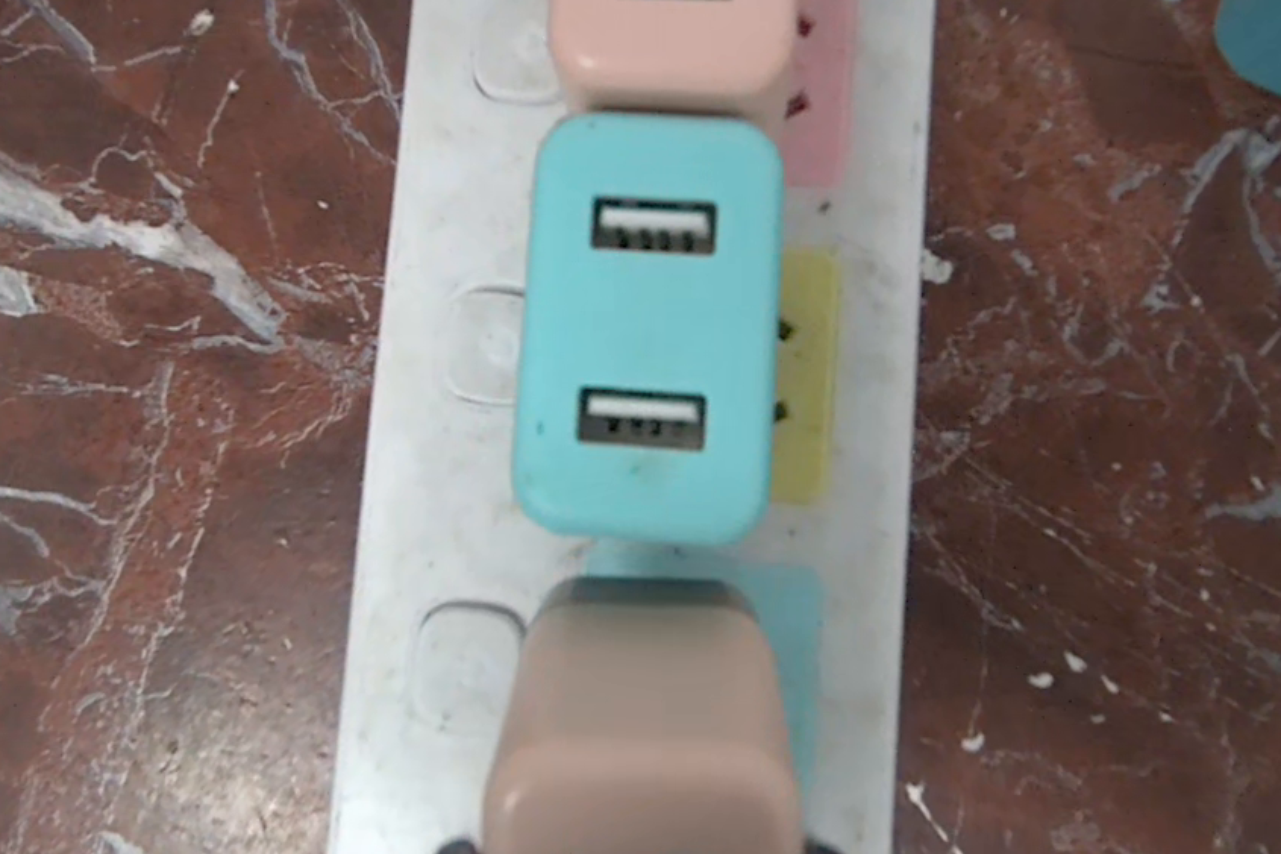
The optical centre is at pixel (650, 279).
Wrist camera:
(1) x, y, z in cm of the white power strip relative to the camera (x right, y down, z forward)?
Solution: (-2.2, 3.5, 14.6)
